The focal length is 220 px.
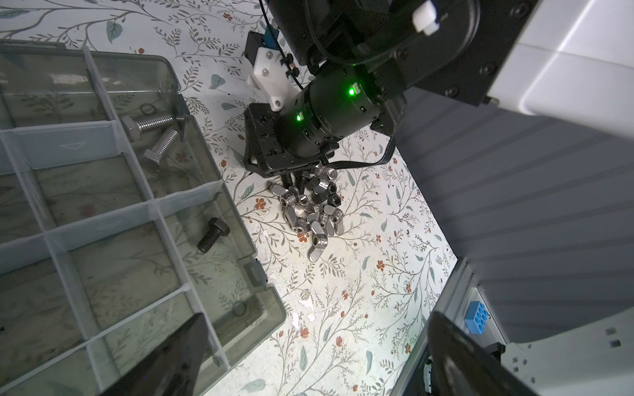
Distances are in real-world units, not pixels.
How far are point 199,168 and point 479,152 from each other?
545 mm

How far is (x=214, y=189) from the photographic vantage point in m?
0.235

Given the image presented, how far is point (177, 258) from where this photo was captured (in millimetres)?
188

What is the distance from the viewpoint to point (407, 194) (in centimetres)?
52.6

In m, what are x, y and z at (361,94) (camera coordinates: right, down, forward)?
(0.032, -0.071, 0.162)

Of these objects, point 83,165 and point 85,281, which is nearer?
point 85,281

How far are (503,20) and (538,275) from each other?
593 millimetres

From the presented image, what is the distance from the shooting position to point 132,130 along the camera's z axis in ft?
0.735

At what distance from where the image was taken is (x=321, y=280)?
0.321 m

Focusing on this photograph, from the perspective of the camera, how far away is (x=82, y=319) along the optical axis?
0.494ft

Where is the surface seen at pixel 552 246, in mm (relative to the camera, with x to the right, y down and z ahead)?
(479, 92, 453)

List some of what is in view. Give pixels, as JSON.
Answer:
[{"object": "organizer case", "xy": [264, 319]}]

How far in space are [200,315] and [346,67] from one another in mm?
167

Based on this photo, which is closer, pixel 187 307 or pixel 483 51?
pixel 483 51

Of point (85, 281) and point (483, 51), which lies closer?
point (483, 51)

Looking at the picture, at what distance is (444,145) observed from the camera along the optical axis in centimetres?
52.7

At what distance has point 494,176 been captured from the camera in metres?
0.482

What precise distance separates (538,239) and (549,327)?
0.687 ft
